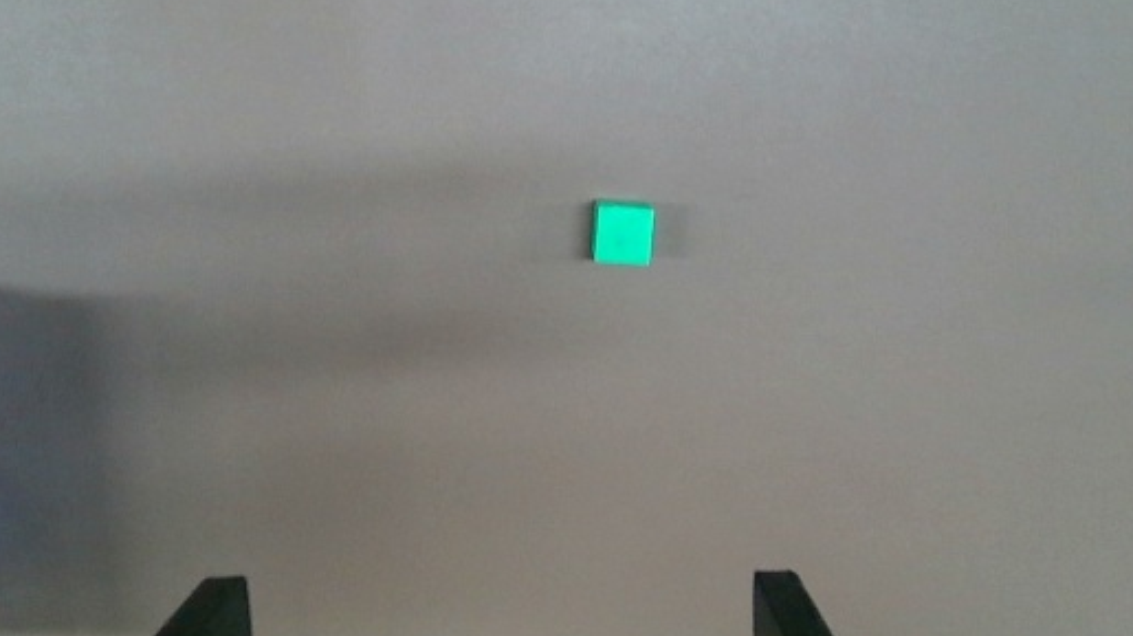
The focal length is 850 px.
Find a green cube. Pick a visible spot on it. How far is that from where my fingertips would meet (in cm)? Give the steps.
Where the fingertips would meet: pixel (503, 586), depth: about 16.4 cm
Green cube: pixel (625, 227), depth: about 53.4 cm
Forward = object depth - fingertip depth = 53.4 - 16.4 = 37.0 cm
Right of the fingertips: about 5.2 cm
Down from the fingertips: about -9.0 cm
Straight-line distance = sqrt(forward^2 + right^2 + down^2) = sqrt(37.0^2 + 5.2^2 + (-9.0)^2) = 38.4 cm
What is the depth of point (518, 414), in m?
0.599
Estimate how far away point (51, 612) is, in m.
0.639
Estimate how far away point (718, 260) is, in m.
0.572
